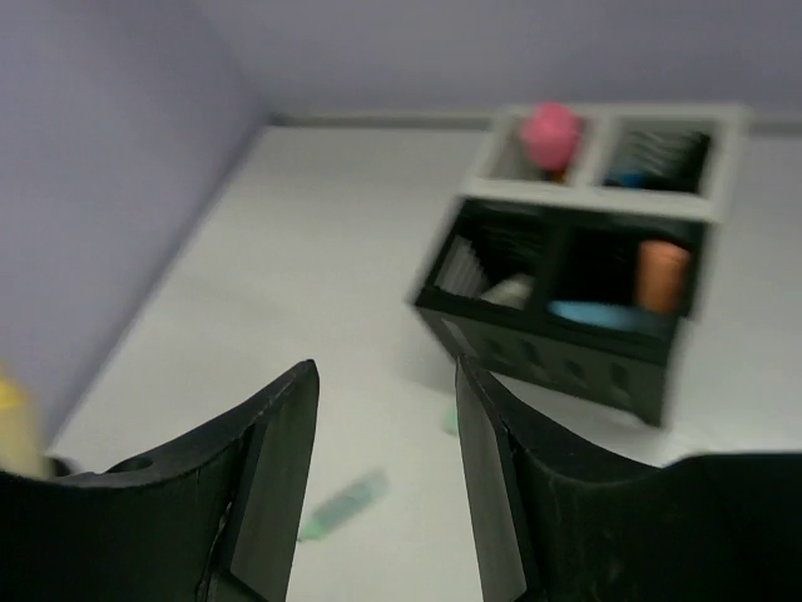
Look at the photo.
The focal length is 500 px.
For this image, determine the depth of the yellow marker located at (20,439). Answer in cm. Looks like 26.3 cm.
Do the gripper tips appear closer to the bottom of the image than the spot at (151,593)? No.
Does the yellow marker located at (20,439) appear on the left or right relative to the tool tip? Left.
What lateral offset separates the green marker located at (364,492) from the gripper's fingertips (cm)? Best guess: 3.1 cm left.
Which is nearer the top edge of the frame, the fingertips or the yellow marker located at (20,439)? The fingertips are nearer the top of the frame than the yellow marker located at (20,439).
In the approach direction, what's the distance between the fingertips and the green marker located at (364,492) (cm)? Approx. 8.2 cm.
